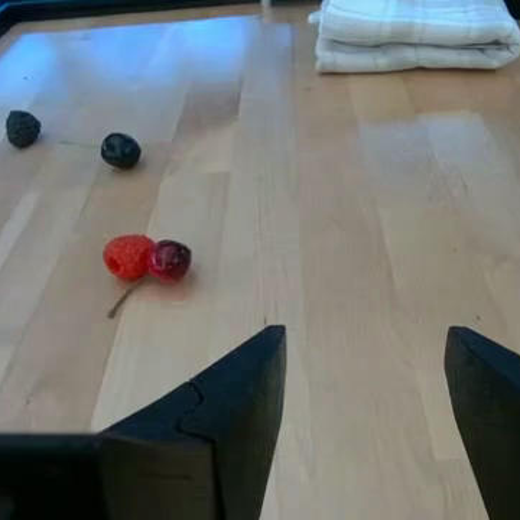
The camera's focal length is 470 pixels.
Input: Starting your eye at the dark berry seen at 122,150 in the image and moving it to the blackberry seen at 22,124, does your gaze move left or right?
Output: left
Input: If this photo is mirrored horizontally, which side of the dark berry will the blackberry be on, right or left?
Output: right
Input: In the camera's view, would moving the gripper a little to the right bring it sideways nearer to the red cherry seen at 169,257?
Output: no
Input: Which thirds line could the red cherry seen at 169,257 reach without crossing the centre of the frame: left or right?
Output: left
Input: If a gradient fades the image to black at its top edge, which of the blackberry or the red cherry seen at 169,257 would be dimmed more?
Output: the blackberry
